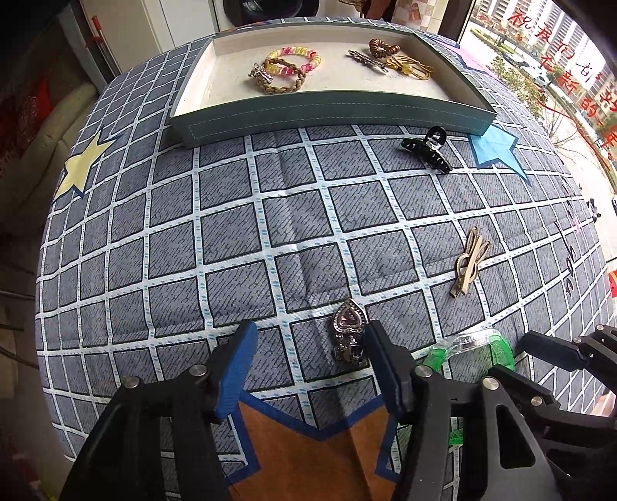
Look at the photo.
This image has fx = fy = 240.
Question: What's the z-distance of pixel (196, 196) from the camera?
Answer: Around 14.7 cm

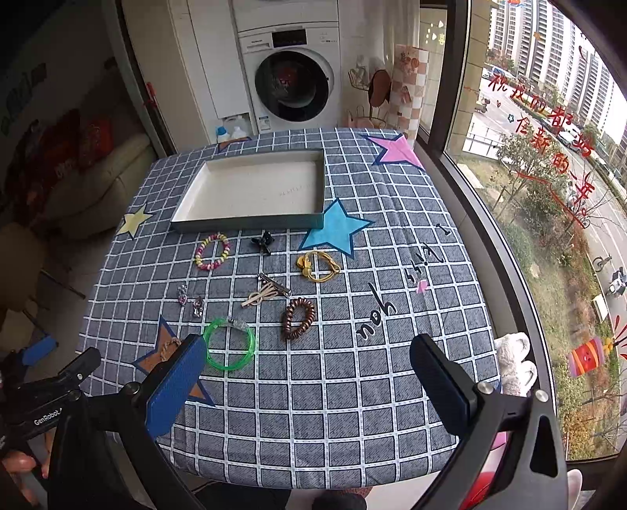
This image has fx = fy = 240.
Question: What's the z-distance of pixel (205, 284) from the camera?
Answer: Around 35.8 cm

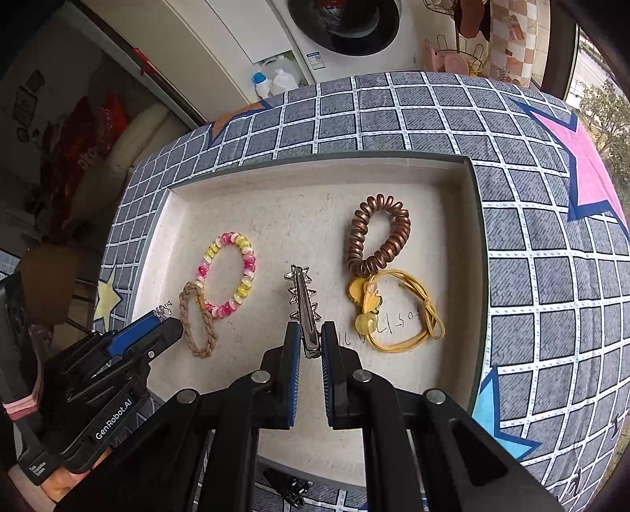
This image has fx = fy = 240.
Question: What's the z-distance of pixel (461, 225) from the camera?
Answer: Around 13.9 cm

